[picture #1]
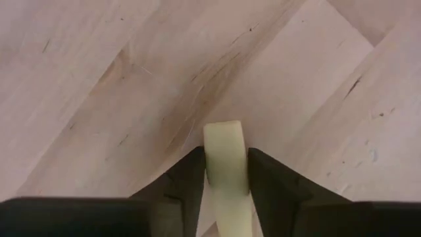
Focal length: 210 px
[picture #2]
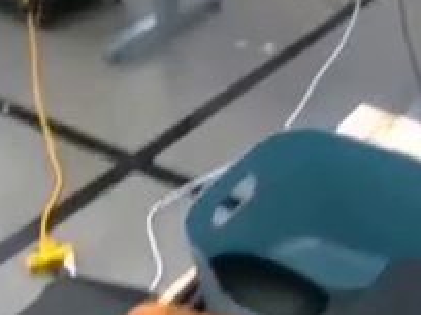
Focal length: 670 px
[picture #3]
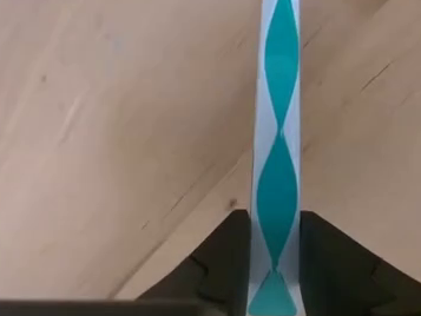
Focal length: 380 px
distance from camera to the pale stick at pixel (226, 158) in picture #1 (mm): 97
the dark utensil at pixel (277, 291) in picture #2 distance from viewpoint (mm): 533
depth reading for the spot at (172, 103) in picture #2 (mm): 2546
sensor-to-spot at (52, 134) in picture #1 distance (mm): 105
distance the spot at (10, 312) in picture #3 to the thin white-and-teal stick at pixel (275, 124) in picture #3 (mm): 73
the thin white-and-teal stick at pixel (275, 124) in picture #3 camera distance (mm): 96
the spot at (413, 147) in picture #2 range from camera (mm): 754
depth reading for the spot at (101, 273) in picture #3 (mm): 143
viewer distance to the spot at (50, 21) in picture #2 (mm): 3094
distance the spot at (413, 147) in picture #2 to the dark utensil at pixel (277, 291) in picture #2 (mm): 310
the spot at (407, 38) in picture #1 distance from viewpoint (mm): 97
